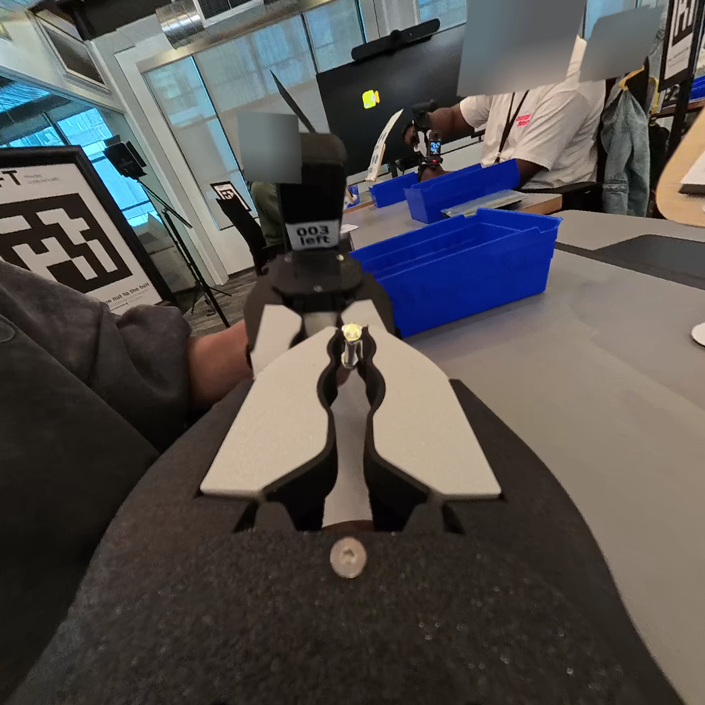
The long silver bolt at (x=350, y=352) has a depth from the camera of 13.8 centimetres.
The camera sees pixel (x=143, y=60) at a depth of 360.9 centimetres.
For pixel (x=305, y=39) versus pixel (x=430, y=217), the deeper object is pixel (x=305, y=39).
Looking at pixel (x=430, y=499) and pixel (x=155, y=370), what sits nearer the lens is pixel (x=430, y=499).
The direct distance between the long silver bolt at (x=350, y=352) and pixel (x=430, y=499) works out to 8.4 centimetres.
Of pixel (x=606, y=341) and pixel (x=261, y=394), the shallower in depth is pixel (x=261, y=394).
distance from pixel (x=305, y=39) to pixel (x=606, y=341) is roughly 541.2 centimetres
